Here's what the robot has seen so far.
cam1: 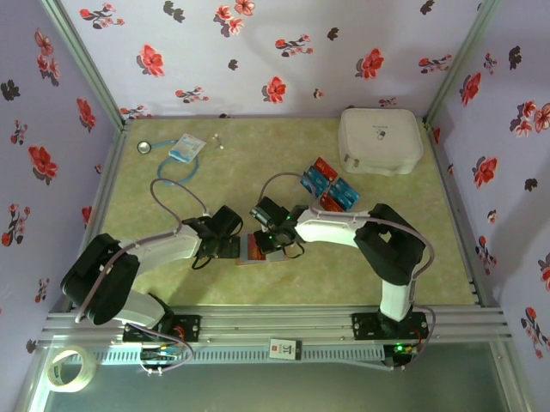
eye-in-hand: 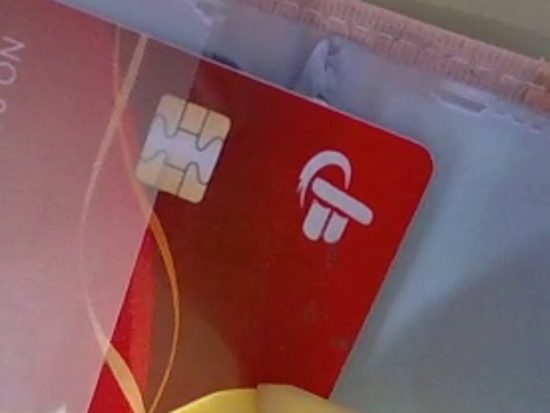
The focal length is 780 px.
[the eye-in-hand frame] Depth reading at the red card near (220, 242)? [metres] 0.094 m
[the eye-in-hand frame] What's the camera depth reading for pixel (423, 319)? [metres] 0.094 m
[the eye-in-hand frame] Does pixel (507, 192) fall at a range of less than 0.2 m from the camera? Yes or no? Yes
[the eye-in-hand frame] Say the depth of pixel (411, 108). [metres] 0.088 m
